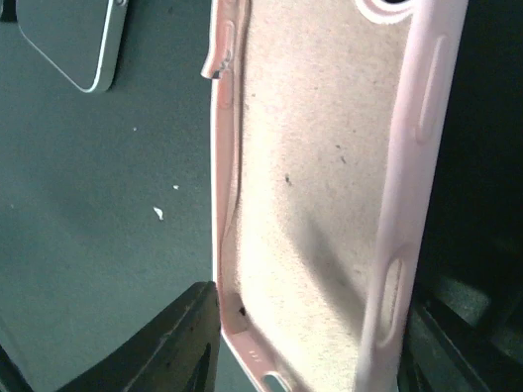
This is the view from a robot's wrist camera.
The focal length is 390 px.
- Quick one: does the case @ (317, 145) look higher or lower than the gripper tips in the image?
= higher
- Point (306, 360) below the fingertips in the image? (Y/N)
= Y
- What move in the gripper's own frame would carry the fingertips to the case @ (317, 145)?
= right by 3 millimeters, up by 31 millimeters, forward by 25 millimeters
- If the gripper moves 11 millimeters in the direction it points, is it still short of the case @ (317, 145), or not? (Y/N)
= Y
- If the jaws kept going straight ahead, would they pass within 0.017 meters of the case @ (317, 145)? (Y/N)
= N
